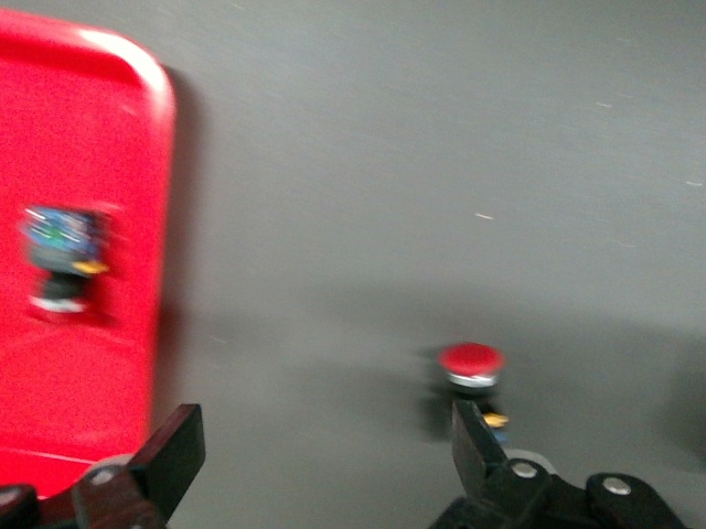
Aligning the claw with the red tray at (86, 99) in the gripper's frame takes 6.6 inches to the left and 6.4 inches up.
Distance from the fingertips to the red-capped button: 6.1 inches.
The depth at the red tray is 10.9 inches.
